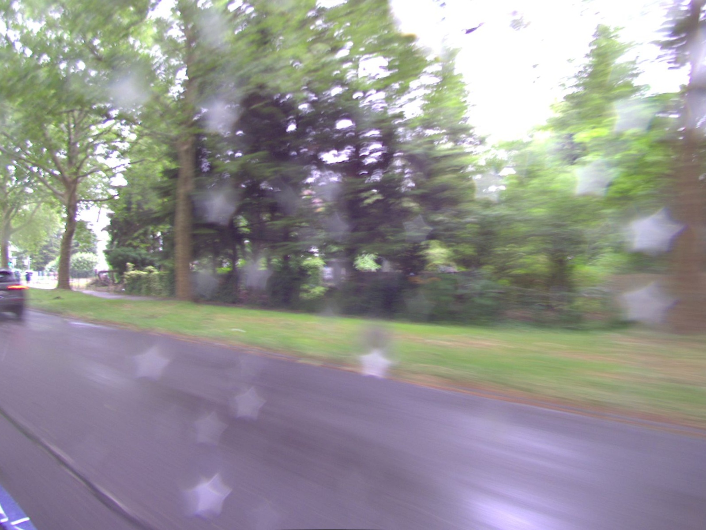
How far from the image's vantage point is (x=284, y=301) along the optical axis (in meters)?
20.6

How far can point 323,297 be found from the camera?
726 inches

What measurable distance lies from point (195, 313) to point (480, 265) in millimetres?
10011

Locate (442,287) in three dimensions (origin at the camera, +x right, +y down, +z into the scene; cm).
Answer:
(291, 73, 1457)

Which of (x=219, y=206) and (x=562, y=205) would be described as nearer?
(x=562, y=205)

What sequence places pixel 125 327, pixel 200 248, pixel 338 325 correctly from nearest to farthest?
pixel 338 325, pixel 125 327, pixel 200 248

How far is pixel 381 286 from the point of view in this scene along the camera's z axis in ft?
54.2

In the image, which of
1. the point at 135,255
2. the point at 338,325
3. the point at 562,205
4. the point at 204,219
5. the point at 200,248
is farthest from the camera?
the point at 135,255

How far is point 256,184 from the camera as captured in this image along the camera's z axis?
19099mm

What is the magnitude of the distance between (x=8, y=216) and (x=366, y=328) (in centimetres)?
4029

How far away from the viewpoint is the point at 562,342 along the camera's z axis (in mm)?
6959

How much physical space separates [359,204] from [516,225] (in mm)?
6663

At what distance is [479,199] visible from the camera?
1630cm

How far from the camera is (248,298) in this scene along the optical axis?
83.6 ft

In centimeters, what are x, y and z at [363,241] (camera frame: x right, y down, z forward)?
(37, -83, 1578)

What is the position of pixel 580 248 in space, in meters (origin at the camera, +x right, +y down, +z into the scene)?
(6.95, -0.48, 13.85)

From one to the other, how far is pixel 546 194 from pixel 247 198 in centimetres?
1140

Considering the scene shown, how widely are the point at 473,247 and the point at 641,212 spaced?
19.6 ft

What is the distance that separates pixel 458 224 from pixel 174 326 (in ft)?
31.0

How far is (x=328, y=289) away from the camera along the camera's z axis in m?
18.8

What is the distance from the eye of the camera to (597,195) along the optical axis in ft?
53.9

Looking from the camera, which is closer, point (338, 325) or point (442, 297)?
point (338, 325)

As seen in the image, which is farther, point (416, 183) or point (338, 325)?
point (416, 183)
